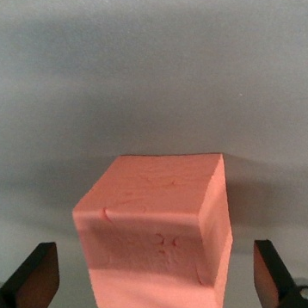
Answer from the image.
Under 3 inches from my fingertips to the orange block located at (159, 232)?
Yes.
